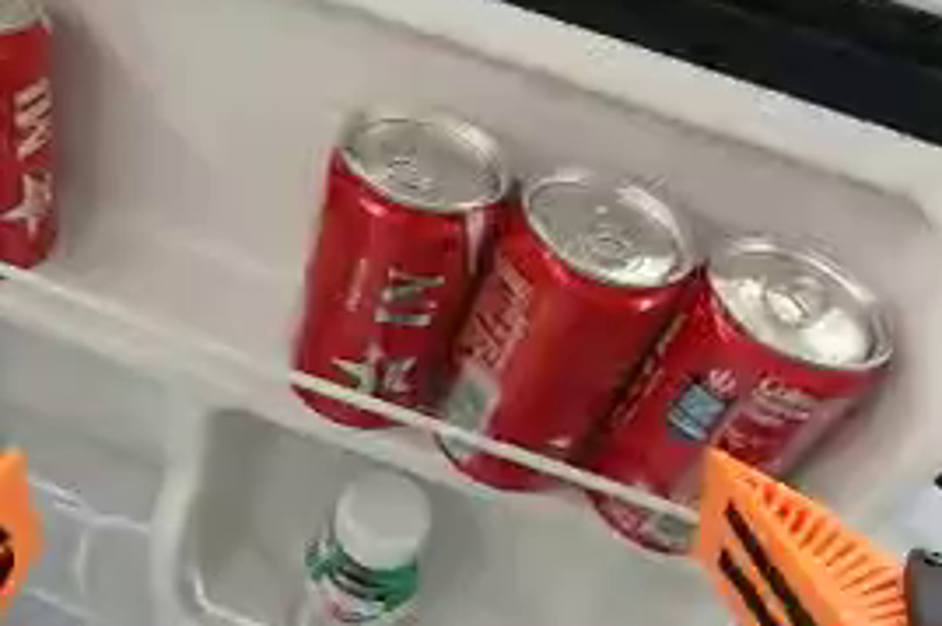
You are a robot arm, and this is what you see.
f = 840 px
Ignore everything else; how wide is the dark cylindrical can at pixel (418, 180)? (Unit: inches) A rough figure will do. 2
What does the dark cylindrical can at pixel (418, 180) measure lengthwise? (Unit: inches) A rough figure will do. 4
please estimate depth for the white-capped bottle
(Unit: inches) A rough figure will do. 14
